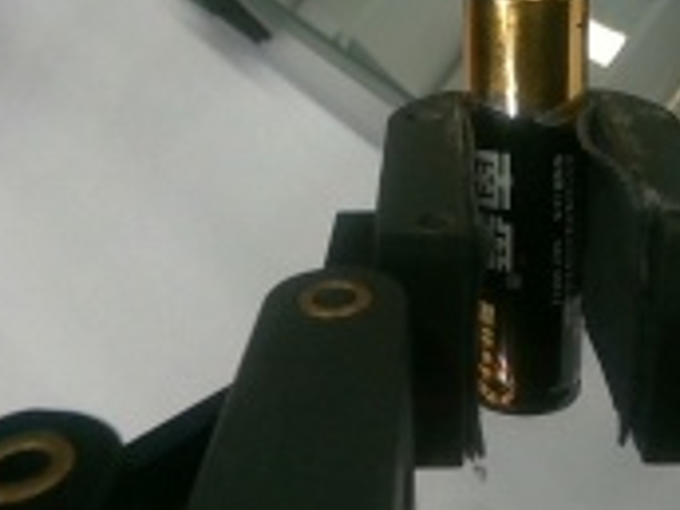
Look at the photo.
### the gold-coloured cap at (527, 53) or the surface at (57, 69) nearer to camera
Closer: the gold-coloured cap at (527, 53)

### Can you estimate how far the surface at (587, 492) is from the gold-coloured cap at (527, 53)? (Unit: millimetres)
116 millimetres or so.

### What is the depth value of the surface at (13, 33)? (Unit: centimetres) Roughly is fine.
Roughly 27 centimetres.

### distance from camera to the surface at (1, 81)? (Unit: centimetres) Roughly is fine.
27 centimetres.

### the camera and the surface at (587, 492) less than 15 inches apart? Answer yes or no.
yes

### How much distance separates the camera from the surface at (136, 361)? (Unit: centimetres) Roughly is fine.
23 centimetres, roughly.

